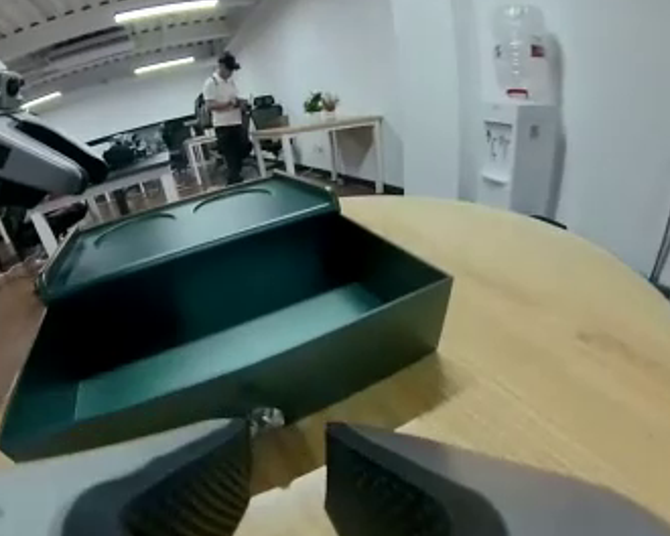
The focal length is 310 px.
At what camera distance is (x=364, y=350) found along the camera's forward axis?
161mm

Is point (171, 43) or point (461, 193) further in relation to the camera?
point (171, 43)

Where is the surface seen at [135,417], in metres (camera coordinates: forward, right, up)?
(0.116, -0.093, -0.072)

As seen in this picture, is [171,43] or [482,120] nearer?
[482,120]

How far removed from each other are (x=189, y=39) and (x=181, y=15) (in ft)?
1.876

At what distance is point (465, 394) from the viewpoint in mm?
159

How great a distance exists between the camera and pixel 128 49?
339.6cm

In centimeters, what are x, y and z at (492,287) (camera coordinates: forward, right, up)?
(23.6, 12.6, -1.5)

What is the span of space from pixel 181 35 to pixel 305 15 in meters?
2.959

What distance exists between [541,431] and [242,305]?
0.209m

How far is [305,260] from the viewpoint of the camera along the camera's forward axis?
0.796 feet

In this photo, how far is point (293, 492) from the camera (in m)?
0.124

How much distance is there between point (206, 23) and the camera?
4.059m

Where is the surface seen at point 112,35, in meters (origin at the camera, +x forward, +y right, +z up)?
(2.957, -2.962, 3.337)

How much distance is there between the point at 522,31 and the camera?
1080 mm

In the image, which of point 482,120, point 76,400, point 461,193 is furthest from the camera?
point 461,193

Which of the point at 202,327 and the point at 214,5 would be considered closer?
the point at 202,327

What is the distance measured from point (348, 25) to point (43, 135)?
285.7 centimetres

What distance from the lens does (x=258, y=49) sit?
12.240ft

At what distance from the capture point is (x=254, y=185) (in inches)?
12.45

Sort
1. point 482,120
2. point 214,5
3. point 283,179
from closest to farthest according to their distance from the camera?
point 283,179
point 482,120
point 214,5

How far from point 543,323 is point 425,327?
0.089 m

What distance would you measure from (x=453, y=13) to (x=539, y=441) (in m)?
1.961
